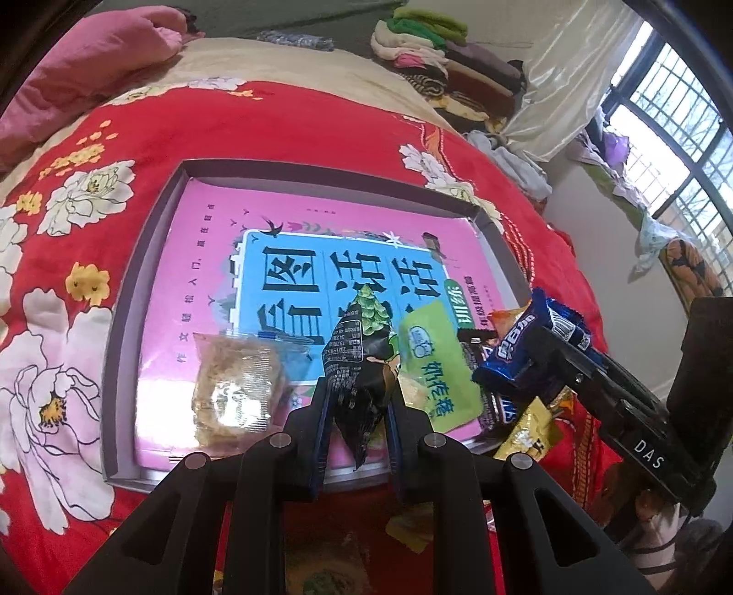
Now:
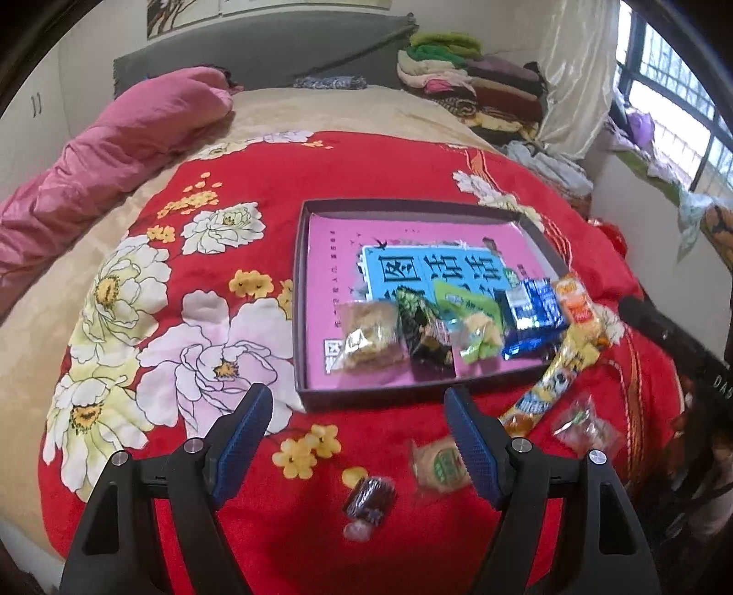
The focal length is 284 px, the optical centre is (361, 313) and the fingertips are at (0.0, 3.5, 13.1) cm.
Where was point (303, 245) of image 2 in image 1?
[163, 224]
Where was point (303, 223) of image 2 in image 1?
[173, 192]
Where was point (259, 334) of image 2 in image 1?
[89, 361]
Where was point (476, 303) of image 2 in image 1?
[398, 334]
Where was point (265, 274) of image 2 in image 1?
[104, 270]
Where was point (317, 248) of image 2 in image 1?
[182, 230]
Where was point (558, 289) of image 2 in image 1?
[515, 318]
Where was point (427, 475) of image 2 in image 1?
out of view
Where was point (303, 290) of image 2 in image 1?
[145, 297]
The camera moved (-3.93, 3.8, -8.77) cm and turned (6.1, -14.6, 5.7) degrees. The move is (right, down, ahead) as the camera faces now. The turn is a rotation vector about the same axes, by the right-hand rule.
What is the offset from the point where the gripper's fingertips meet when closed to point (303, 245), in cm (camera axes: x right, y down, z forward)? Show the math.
Same point in image 1: (163, 224)
Lens distortion: too large to triangulate
Depth by eye ≈ 27.3 cm
Right of the camera ≈ -5.7 cm
Down from the camera ≈ -6.8 cm
Offset = (right, down, depth) − fingertips = (-5.7, -6.8, 27.3) − (0.0, 3.5, 13.1) = (-5.7, -10.3, 14.2) cm
If I closed now, would that point be between the fingertips? no
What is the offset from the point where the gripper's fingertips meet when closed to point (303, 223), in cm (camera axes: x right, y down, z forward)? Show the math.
Same point in image 1: (173, 192)
Lens distortion: too large to triangulate
Depth by eye ≈ 29.0 cm
Right of the camera ≈ -6.1 cm
Down from the camera ≈ -9.7 cm
Offset = (right, down, depth) − fingertips = (-6.1, -9.7, 29.0) − (0.0, 3.5, 13.1) = (-6.1, -13.2, 15.9) cm
If I closed now, would that point be between the fingertips? no
